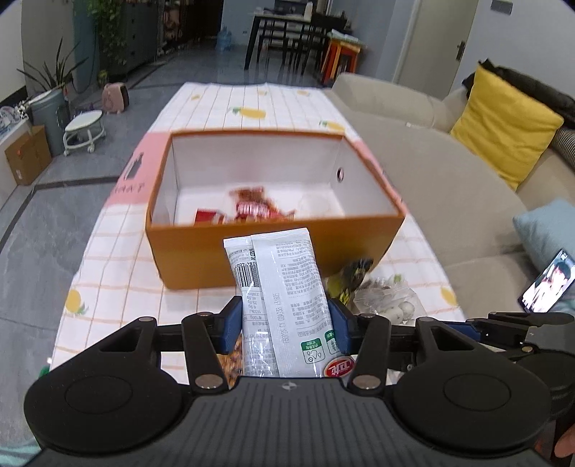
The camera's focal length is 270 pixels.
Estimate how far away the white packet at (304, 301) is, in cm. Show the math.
Actual size ~ 3.2 cm
Edge pixels: (268, 310), (325, 297)
Size in pixels = sqrt((325 - 268)**2 + (310 - 297)**2) = 58 px
Distance = focal length * actual size / size in pixels = 270 * 3.2 / 58 = 14.9 cm
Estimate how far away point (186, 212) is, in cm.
41.1
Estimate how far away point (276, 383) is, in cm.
6.0
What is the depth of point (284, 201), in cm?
46.3
